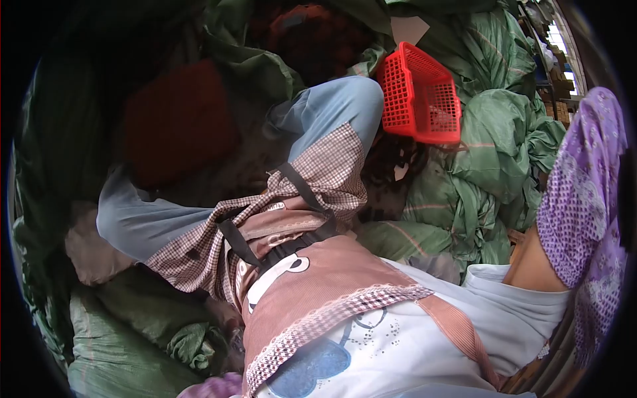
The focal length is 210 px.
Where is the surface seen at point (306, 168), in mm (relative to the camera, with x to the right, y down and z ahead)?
(-30, -61, 390)

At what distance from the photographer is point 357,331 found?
0.419 ft

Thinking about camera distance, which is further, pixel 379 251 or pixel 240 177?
pixel 379 251

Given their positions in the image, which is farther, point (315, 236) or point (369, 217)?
point (369, 217)

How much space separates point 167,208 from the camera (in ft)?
1.08

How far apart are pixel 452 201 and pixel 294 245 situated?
888 mm

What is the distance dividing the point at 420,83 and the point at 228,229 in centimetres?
100.3

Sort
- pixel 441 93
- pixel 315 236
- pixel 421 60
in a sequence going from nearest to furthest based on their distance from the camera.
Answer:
1. pixel 315 236
2. pixel 421 60
3. pixel 441 93

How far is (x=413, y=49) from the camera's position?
1.802 ft

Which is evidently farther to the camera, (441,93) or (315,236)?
(441,93)

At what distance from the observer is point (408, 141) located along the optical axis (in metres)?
0.92

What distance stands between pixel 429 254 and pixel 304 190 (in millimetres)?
666

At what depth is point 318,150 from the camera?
0.38m

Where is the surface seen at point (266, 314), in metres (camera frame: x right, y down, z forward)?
(-0.058, 0.120, 0.186)

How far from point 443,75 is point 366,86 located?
78.0 cm

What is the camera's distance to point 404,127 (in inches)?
23.15

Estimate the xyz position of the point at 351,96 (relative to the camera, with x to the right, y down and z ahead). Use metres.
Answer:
(0.058, -0.200, 0.355)

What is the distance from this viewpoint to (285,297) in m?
0.19

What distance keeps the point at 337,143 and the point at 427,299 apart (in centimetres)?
30.5

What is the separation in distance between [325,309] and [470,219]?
1025 mm

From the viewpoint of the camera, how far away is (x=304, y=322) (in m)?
0.14

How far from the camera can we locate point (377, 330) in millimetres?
124

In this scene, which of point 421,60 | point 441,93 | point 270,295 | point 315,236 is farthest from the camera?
point 441,93
